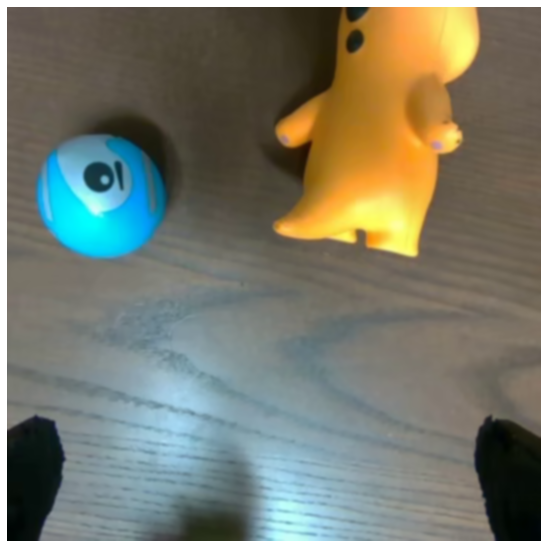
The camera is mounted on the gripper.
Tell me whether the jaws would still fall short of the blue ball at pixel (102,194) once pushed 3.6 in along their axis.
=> yes
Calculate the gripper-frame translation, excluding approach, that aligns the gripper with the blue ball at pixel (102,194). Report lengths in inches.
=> 2.7 in to the left / 0.5 in up
